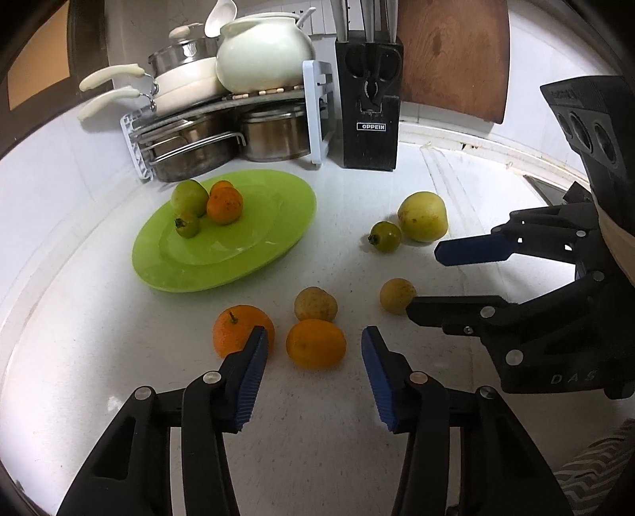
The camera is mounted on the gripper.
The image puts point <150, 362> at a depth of 154mm.
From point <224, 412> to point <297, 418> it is 82mm.
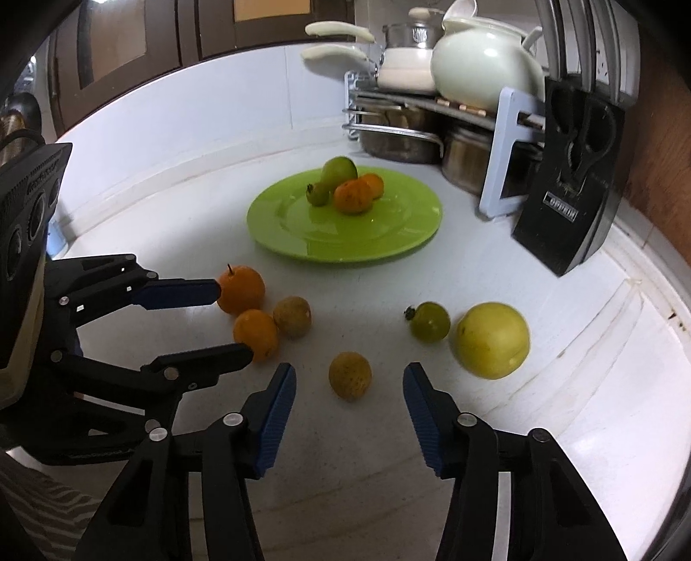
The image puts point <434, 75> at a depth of 249mm.
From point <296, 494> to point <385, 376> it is 95mm.
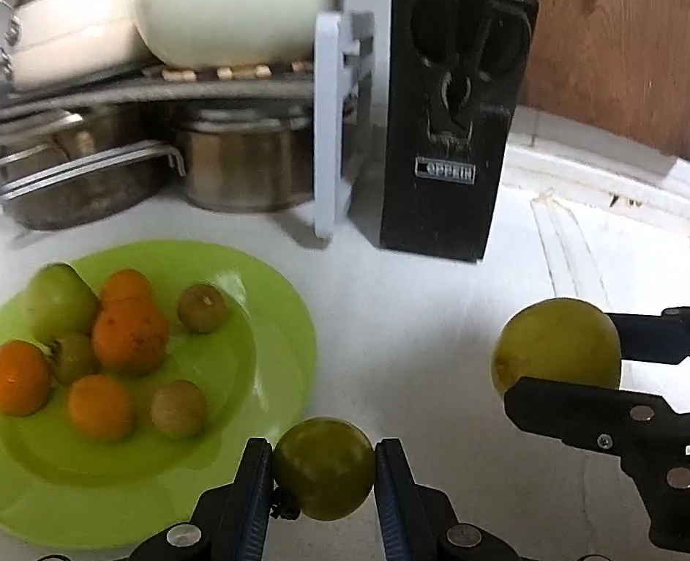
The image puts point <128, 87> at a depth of 284mm.
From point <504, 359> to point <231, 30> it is 253mm.
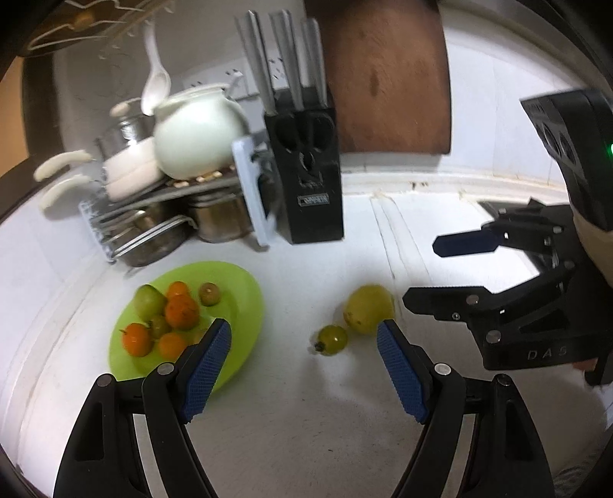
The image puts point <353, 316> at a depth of 204mm.
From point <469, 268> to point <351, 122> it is 327mm.
